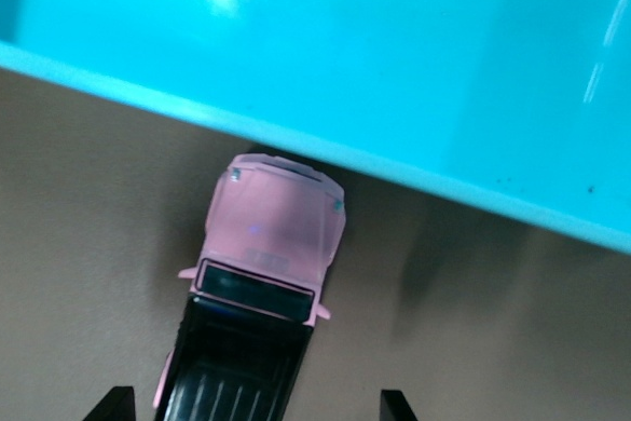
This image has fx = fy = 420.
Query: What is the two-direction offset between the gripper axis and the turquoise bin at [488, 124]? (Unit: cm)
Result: right by 9.0 centimeters / up by 10.7 centimeters
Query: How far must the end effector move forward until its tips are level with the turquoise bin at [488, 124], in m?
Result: 0.012 meters
